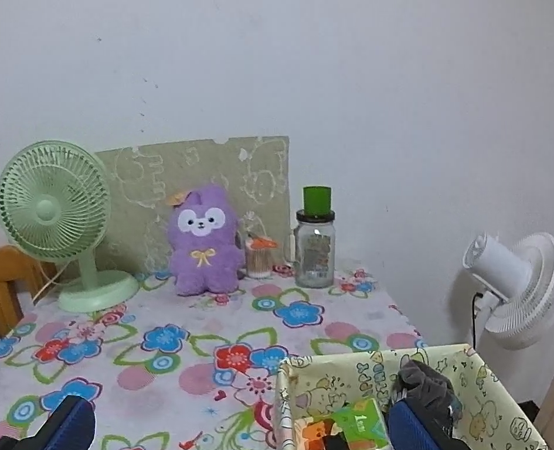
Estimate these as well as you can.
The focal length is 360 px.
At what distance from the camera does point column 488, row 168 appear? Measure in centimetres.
roughly 80.8 centimetres
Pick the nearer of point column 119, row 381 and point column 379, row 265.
point column 119, row 381
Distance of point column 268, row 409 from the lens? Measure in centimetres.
roughly 35.7 centimetres
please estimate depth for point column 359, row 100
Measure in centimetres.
roughly 74.1 centimetres
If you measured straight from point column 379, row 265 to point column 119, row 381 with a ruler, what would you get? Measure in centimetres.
roughly 62.9 centimetres
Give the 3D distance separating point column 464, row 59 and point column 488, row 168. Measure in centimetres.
roughly 27.9 centimetres
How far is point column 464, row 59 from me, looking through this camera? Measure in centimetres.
roughly 73.8 centimetres
